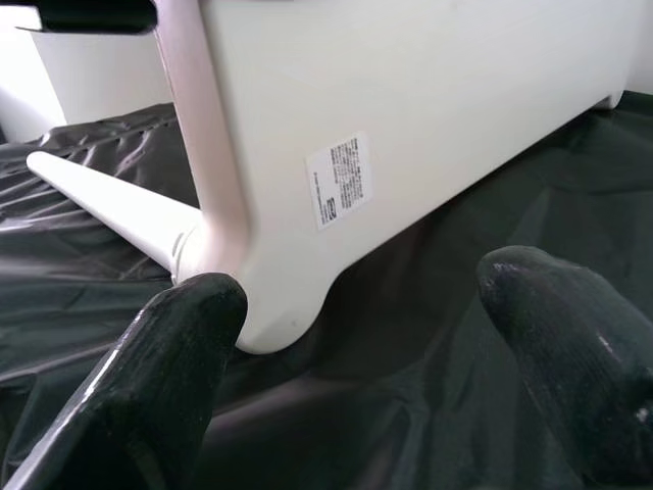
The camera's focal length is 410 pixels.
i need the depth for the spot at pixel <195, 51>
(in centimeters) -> 12.1 centimeters
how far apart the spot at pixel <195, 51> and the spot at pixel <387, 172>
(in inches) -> 3.6 inches
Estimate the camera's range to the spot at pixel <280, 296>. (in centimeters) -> 16.8 centimeters
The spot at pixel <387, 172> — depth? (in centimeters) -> 18.1 centimeters
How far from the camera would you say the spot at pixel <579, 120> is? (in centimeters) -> 37.1 centimeters
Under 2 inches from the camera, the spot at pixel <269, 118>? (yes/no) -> no
